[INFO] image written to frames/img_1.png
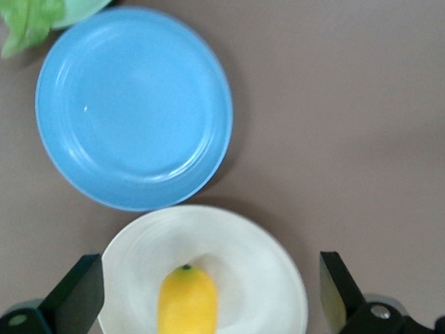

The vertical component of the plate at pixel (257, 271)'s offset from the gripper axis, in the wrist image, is 119 millimeters down.
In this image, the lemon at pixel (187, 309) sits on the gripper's left.
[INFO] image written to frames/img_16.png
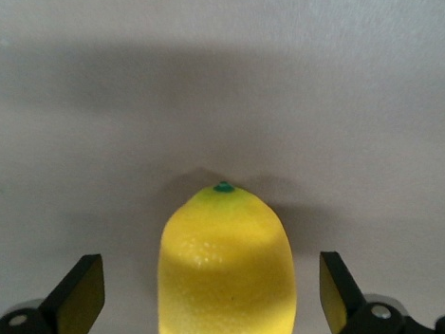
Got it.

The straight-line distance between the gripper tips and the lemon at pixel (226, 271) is 29 millimeters.
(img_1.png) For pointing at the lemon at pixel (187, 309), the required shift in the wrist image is down.
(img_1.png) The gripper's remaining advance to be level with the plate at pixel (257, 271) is 209 millimeters.
